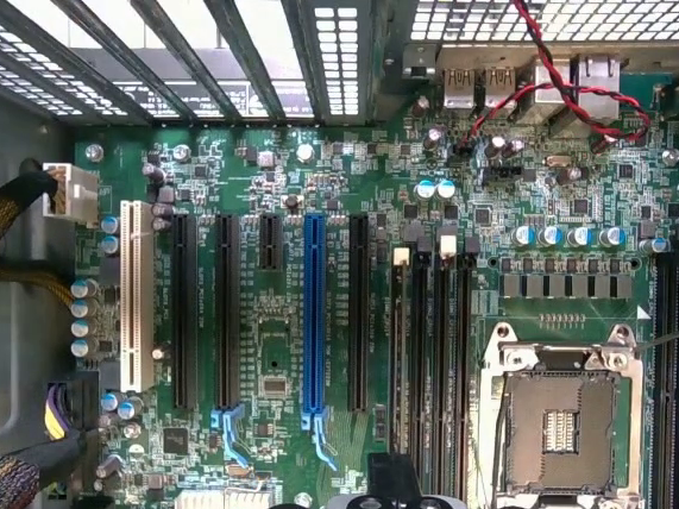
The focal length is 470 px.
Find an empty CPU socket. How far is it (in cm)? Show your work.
Location: (561, 429)
Edges: (563, 374), (563, 491)
Apparent size = 491 - 374 = 117 px
Actual size: about 5.6 cm
Distance from the camera = focal length * actual size / apparent size = 470 * 5.6 / 117 = 22.5 cm
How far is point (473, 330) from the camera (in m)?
0.222
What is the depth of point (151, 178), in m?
0.217
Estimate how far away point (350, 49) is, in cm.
14.7
